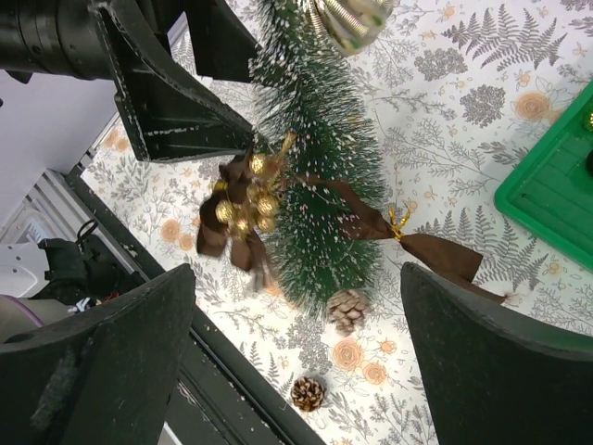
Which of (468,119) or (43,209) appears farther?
(43,209)

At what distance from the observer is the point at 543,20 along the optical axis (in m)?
0.494

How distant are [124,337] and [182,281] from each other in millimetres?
42

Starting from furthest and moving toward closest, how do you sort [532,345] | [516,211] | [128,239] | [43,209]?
[43,209] > [128,239] > [516,211] > [532,345]

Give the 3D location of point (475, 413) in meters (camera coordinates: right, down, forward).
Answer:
(0.043, 0.045, 0.087)

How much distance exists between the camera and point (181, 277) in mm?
132

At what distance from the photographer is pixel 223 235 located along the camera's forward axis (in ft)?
0.819

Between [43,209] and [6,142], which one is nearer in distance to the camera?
[6,142]

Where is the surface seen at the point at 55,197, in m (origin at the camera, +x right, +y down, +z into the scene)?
(-0.501, -0.060, 0.735)

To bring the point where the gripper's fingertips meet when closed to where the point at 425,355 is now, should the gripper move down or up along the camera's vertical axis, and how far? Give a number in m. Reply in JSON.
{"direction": "down", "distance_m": 0.024}

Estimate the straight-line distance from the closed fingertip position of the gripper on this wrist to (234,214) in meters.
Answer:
0.091

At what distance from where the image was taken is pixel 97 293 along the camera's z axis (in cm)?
58.6

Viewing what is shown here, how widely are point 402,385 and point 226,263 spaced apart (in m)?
0.309

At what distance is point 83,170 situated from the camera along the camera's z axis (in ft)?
2.412

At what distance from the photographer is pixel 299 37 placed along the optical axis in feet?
0.643

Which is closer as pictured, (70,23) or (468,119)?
(70,23)

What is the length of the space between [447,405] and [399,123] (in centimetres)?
48.4

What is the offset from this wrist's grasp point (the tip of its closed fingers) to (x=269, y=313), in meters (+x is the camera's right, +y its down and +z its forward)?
(-0.044, 0.110, 0.390)

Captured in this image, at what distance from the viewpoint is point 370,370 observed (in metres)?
0.479

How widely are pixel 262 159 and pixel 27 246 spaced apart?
45.4 cm

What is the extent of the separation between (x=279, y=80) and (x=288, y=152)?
0.133 ft

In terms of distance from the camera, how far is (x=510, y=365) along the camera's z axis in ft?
0.238

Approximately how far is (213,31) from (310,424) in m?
0.476

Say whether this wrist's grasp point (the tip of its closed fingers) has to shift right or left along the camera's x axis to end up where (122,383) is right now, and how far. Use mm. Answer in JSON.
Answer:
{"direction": "left", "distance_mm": 42}

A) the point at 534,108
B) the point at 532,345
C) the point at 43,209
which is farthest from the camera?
the point at 43,209

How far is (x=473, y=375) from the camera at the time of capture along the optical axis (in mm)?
88

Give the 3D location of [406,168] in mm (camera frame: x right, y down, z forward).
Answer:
(151, -83, 515)
